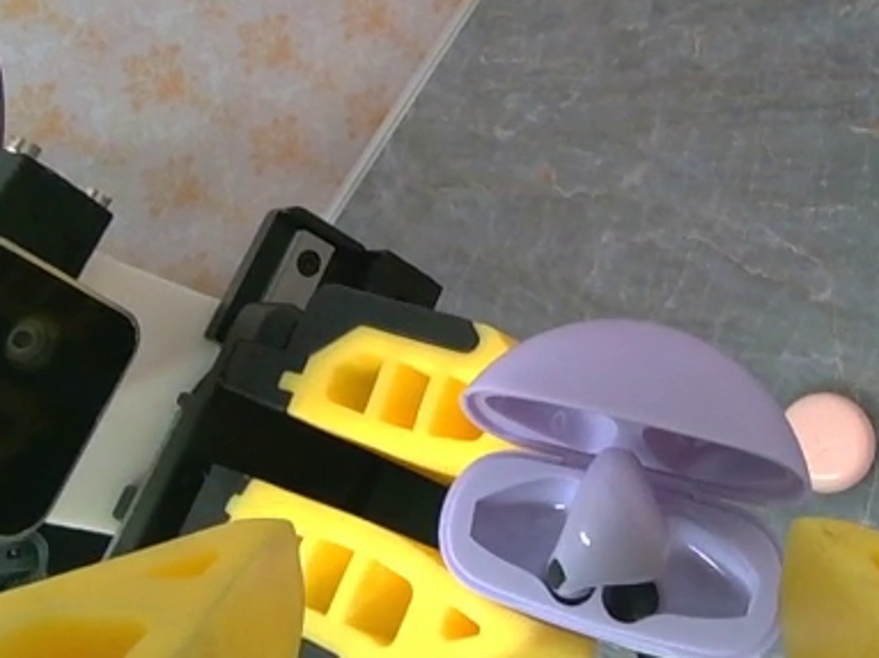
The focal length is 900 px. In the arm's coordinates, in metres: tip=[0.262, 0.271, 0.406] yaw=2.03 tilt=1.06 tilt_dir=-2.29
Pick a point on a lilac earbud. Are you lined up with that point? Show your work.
Lilac earbud: pixel (611, 542)
Spot straight below the gripper: (730, 593)
Offset right in the picture ≈ -0.010 m
Offset up in the picture ≈ 0.006 m
Picture right, in the arm's axes = (cos(yaw), sin(yaw)) = (cos(2.03), sin(2.03)) = (-0.443, 0.896)
Picture up, in the arm's axes = (-sin(yaw), cos(yaw)) = (-0.896, -0.443)
Move = offset right × picture right + offset up × picture up = -0.010 × (-0.443, 0.896) + 0.006 × (-0.896, -0.443) = (-0.001, -0.012) m
New position = tip + move = (0.262, 0.271) + (-0.001, -0.012) = (0.261, 0.259) m
Length of the move = √((-0.001)² + (-0.012)²) = 0.012 m
Lined up (within 0.02 m)? 0.012 < 0.02, so yes
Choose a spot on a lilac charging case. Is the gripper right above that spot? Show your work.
Lilac charging case: pixel (597, 386)
Spot straight below the gripper: (730, 593)
Offset right in the picture ≈ -0.005 m
Offset up in the picture ≈ 0.025 m
Picture right, in the arm's axes = (cos(yaw), sin(yaw)) = (cos(2.03), sin(2.03)) = (-0.443, 0.896)
Picture up, in the arm's axes = (-sin(yaw), cos(yaw)) = (-0.896, -0.443)
Move = offset right × picture right + offset up × picture up = -0.005 × (-0.443, 0.896) + 0.025 × (-0.896, -0.443) = (-0.020, -0.016) m
New position = tip + move = (0.262, 0.271) + (-0.020, -0.016) = (0.242, 0.255) m
Length of the move = √((-0.020)² + (-0.016)²) = 0.026 m
Lined up (within 0.02 m)? 0.026 ≥ 0.02, so no
